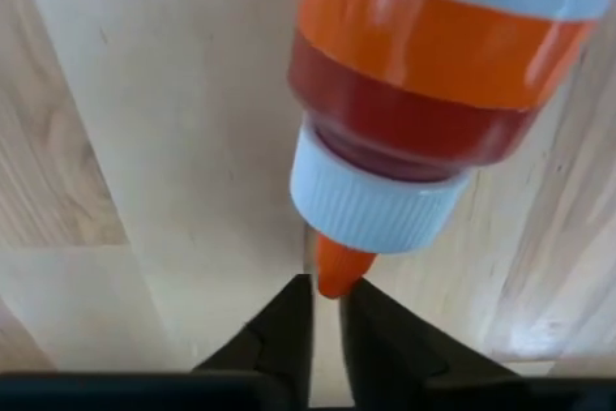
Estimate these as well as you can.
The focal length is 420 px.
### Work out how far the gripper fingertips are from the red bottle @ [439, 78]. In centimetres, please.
6.8

